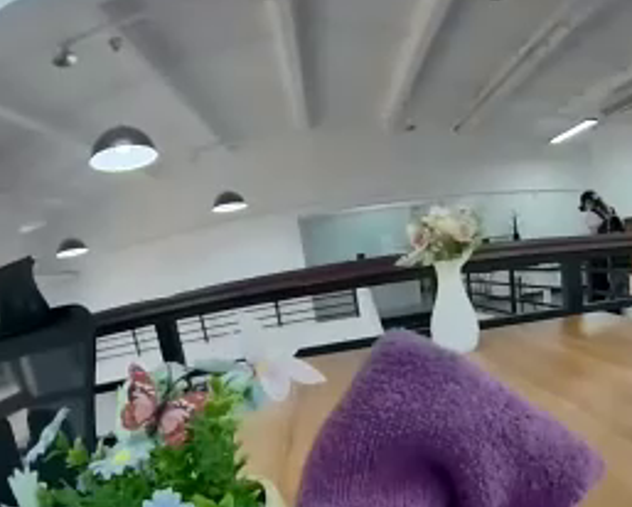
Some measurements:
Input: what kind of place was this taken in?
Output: It's an indoor space with a high white ceiling, hanging dome lamps and a dark railing.
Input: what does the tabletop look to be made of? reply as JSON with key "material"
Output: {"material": "wood"}
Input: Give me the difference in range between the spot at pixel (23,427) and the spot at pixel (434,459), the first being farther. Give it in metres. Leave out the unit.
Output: 0.67
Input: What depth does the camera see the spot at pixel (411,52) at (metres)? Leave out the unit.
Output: 4.40
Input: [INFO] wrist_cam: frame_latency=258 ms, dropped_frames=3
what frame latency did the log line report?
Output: 258 ms
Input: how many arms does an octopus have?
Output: An octopus has eight arms.
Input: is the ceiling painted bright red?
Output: No, it's whitish grey.
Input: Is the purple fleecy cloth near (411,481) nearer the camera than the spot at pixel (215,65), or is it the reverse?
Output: purple fleecy cloth near (411,481)
